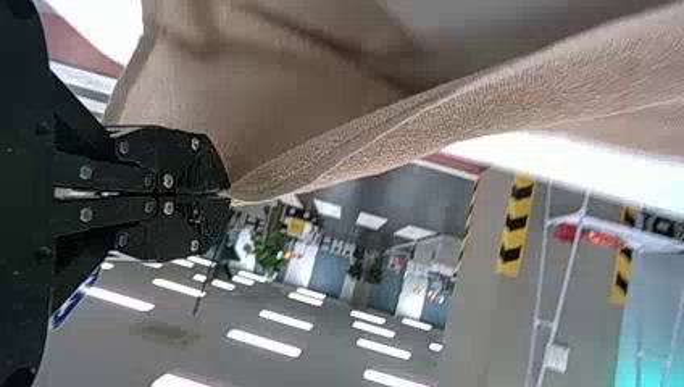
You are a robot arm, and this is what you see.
Question: How far back from the lens is the spot at (617, 278) (metres)?
Answer: 2.0

Question: What's the distance to the spot at (531, 208) from the camera position (metres)?
Answer: 2.0

Question: Work out which of the spot at (654, 192) and the spot at (170, 349) is closer to the camera.
Answer: spot at (654, 192)

Question: Order the spot at (134, 329) and the spot at (549, 231) by distance to the camera: which is closest?
Answer: spot at (549, 231)

